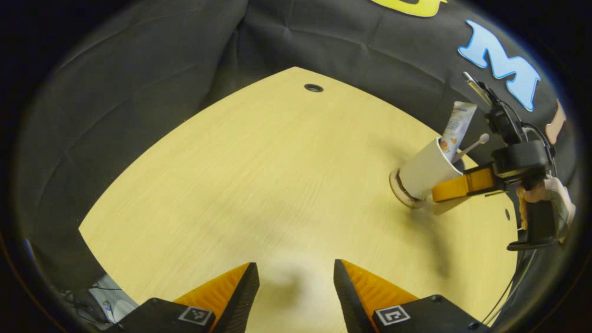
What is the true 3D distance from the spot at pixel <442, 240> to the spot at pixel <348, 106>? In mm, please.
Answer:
Somewhere around 440 mm.
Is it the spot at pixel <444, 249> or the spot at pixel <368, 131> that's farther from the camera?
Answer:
The spot at pixel <368, 131> is more distant.
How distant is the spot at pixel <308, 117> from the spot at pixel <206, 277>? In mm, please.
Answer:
About 400 mm.
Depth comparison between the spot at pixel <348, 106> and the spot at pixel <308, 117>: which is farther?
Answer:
I think the spot at pixel <348, 106>.
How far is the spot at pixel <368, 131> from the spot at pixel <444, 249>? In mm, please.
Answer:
Looks like 348 mm.
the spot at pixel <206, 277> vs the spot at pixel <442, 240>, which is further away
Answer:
The spot at pixel <442, 240> is deeper.
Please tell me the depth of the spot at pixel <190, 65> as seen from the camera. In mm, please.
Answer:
About 569 mm from the camera.
